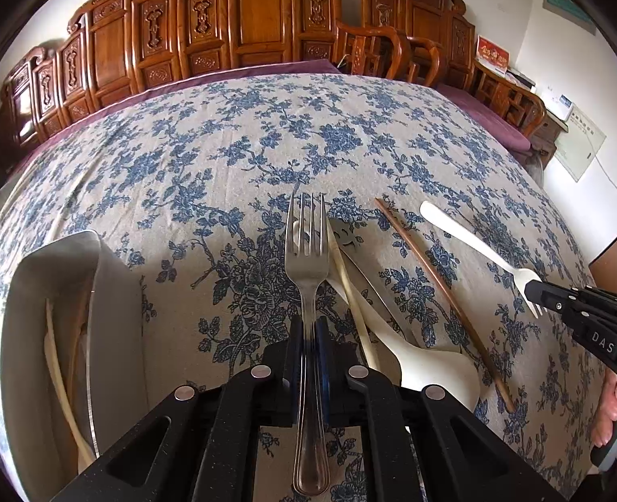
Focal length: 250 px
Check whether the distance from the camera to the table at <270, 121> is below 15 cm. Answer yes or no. no
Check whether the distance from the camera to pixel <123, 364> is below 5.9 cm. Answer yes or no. no
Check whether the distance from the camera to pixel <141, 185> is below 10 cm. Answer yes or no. no
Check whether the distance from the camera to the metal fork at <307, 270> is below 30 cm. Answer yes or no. yes
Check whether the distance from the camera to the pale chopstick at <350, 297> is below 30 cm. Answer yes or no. yes
